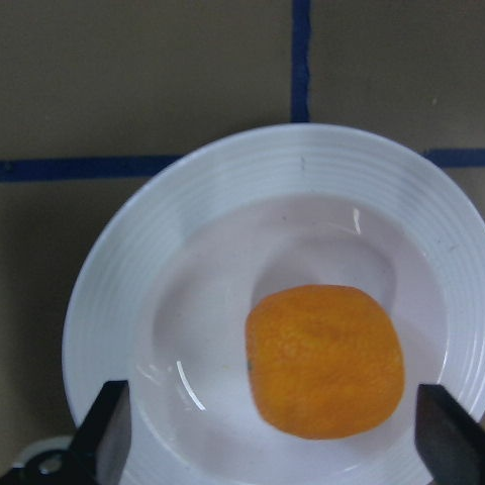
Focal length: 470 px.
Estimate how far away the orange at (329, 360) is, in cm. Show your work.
True span ≈ 6.7 cm
Edge pixels: (248, 371), (402, 351)
Span in pixels = √((402 − 248)² + (371 − 351)²) = 155 px
Depth = focal length × true span / span in pixels = 470 × 6.7 / 155 = 20.3 cm
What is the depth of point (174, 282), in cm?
22.1
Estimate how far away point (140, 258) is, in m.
0.206
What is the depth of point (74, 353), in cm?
21.0
